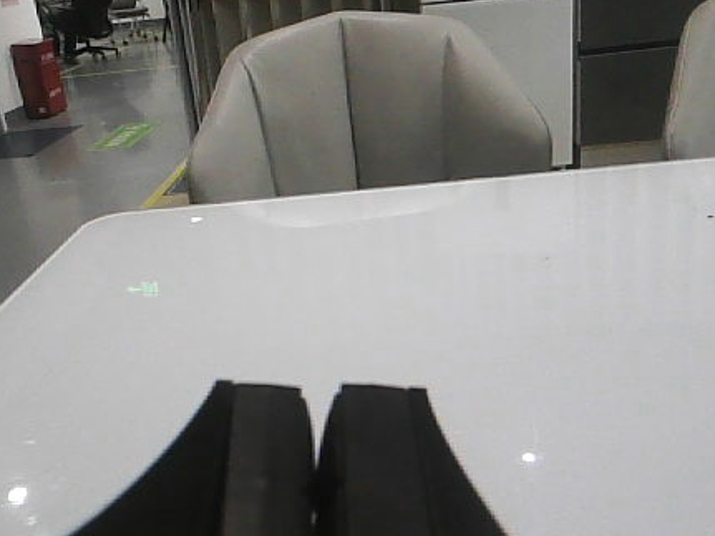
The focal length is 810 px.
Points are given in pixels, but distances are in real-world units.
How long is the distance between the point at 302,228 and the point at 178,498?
29.14 inches

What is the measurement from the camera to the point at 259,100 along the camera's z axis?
114.8 cm

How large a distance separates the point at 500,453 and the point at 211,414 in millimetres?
353

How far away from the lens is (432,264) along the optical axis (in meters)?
0.693

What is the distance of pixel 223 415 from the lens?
10.4cm

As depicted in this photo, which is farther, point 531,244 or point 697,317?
point 531,244

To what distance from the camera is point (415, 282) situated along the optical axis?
0.659 metres

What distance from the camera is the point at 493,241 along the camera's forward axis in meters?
0.727

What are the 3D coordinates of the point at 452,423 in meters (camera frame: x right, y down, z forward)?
(0.054, 0.089, 0.466)

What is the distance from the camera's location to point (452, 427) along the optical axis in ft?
1.519

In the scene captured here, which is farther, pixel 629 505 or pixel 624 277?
pixel 624 277

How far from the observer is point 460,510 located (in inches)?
3.45

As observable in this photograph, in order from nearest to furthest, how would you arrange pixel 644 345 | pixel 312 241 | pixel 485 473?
pixel 485 473, pixel 644 345, pixel 312 241

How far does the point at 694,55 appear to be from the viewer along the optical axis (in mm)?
1032

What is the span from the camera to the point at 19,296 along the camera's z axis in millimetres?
720

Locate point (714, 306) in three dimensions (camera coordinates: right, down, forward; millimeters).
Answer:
(242, 26, 570)

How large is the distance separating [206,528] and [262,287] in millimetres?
609

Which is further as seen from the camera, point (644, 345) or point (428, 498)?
point (644, 345)

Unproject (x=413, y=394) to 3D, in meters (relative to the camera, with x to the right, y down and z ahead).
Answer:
(0.008, 0.017, 0.111)

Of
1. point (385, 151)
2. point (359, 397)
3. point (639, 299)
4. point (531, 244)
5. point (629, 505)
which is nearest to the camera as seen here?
point (359, 397)

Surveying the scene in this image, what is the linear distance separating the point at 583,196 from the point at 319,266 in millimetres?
284

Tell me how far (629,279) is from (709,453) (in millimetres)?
222

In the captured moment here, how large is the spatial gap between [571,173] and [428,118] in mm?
319
